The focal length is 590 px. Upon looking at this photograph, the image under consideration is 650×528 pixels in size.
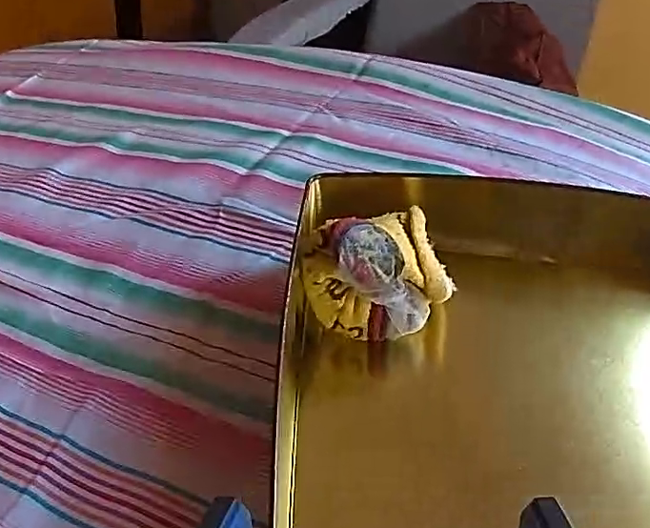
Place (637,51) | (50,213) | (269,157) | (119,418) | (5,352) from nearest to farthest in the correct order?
1. (119,418)
2. (5,352)
3. (50,213)
4. (269,157)
5. (637,51)

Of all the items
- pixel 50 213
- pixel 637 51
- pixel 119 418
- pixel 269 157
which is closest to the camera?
pixel 119 418

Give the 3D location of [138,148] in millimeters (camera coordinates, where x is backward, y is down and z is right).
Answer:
(-423, -90, -141)

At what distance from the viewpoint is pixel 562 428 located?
0.239 m

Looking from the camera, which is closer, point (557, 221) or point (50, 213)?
point (557, 221)

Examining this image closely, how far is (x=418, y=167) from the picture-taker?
40.5 cm

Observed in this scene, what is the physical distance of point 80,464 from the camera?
222 mm

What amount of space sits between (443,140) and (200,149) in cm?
18.2

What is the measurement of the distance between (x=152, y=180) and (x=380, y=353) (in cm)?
21.0

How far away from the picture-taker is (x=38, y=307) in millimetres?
295

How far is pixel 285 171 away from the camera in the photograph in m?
0.395

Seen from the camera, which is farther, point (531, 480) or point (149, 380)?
point (149, 380)

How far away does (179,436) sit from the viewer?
0.235 m

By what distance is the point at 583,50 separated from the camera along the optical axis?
0.873m

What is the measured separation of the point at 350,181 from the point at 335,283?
7.1 centimetres

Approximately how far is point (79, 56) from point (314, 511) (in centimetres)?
56.9

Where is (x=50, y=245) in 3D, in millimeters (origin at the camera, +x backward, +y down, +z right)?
(-336, -16, -170)

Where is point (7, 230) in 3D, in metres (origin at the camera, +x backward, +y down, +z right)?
(-0.349, -0.029, -0.211)

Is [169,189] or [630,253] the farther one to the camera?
[169,189]

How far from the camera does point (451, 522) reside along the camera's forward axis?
0.672ft

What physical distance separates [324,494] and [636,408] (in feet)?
0.512

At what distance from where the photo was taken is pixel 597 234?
12.39 inches
